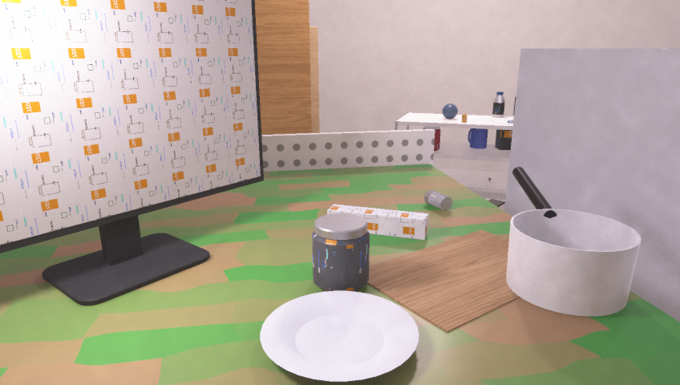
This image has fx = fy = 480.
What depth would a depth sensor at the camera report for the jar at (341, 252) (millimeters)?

673 mm

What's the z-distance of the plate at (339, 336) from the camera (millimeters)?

591 mm

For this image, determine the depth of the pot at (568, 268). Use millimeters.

624 mm

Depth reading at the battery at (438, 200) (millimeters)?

1056 mm

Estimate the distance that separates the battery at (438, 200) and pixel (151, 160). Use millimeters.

600 mm

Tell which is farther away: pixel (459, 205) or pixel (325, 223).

pixel (459, 205)

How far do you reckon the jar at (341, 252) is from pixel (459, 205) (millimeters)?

505 mm

